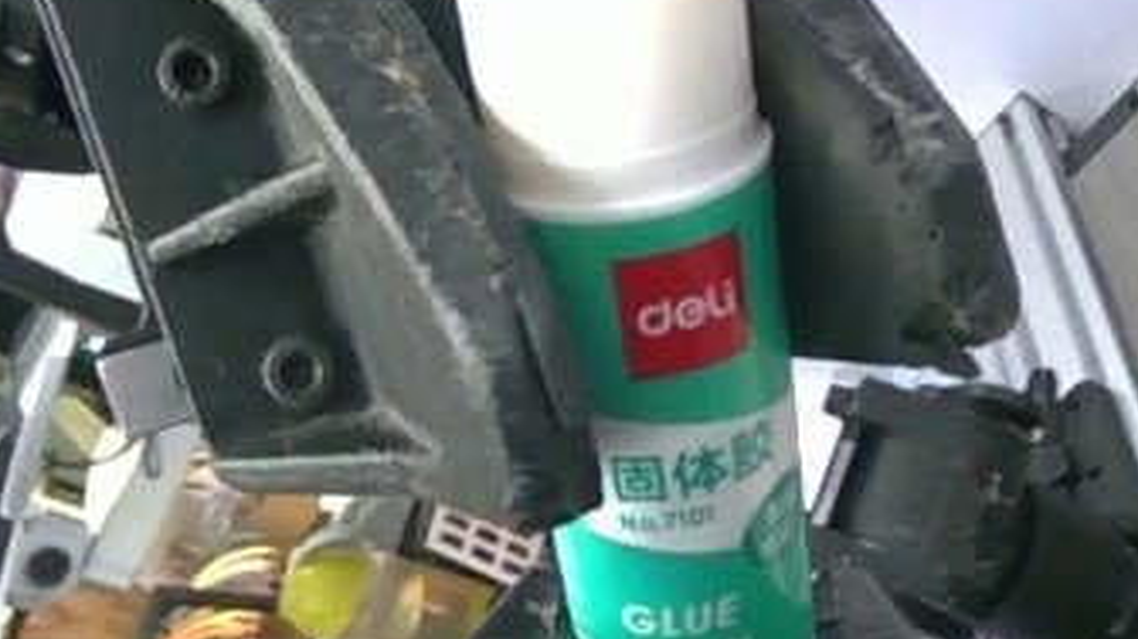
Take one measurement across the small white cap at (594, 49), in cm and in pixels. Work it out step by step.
True span ≈ 1.6 cm
Endpoints: (471, 66), (744, 30)
Span in the image = sqrt((744 - 471)^2 + (66 - 30)^2) = 275 px
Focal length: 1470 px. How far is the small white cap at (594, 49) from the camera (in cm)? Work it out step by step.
Depth = focal length * true span / span in the image = 1470 * 1.6 / 275 = 8.6 cm
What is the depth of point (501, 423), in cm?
7.6
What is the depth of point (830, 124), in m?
0.090
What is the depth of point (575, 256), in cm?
8.9
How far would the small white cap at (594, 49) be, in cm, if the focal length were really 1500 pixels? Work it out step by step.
Depth = focal length * true span / span in the image = 1500 * 1.6 / 275 = 8.7 cm
